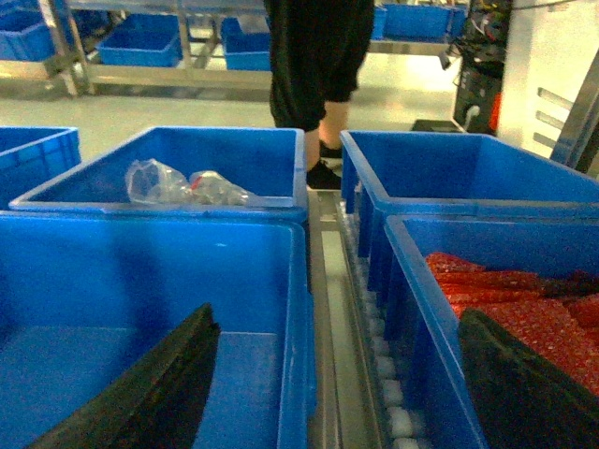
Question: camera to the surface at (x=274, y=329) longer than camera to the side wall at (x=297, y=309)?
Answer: yes

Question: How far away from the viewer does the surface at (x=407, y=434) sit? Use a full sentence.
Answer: From where the picture was taken, the surface at (x=407, y=434) is about 36.6 centimeters away.

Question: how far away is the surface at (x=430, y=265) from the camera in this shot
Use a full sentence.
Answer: Looking through the camera, the surface at (x=430, y=265) is about 41.4 centimeters away.

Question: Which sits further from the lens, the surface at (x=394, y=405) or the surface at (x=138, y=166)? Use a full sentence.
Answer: Of the surface at (x=138, y=166) and the surface at (x=394, y=405), the one farther from the camera is the surface at (x=138, y=166).

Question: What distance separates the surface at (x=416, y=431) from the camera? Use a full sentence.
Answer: From the lens, the surface at (x=416, y=431) is about 36.3 centimeters away.

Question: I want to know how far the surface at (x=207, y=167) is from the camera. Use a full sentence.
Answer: From the lens, the surface at (x=207, y=167) is about 87.5 centimeters away.

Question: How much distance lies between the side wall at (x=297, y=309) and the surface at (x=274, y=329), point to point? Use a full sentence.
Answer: The real-world distance between the side wall at (x=297, y=309) and the surface at (x=274, y=329) is approximately 19.9 centimeters.

